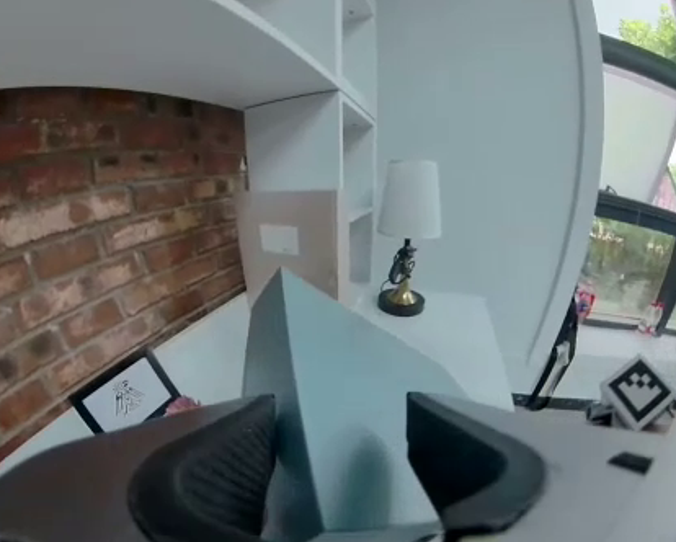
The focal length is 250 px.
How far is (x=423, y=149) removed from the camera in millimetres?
909

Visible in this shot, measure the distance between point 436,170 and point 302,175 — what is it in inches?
11.87

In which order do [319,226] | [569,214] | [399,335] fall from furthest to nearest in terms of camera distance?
1. [569,214]
2. [399,335]
3. [319,226]

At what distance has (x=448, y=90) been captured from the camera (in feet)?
2.59

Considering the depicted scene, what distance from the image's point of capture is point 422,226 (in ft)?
1.73

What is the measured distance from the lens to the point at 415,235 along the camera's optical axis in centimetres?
53.2

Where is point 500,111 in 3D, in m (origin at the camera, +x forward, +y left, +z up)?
(0.747, -0.620, 0.615)

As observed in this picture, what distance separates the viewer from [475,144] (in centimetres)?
82.8

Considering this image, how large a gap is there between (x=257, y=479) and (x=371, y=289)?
2.329 ft

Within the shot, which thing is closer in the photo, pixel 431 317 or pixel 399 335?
pixel 399 335

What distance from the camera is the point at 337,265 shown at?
442 mm

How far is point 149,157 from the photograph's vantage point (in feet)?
1.23

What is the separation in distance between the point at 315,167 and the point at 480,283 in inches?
35.51

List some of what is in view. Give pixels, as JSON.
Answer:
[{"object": "teal box", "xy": [332, 404]}]

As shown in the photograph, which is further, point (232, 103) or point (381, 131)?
point (381, 131)

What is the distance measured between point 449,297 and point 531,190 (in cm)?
59.0

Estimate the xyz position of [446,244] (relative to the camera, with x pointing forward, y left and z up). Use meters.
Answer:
(1.006, -0.467, 0.117)

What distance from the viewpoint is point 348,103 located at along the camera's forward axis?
0.44 m
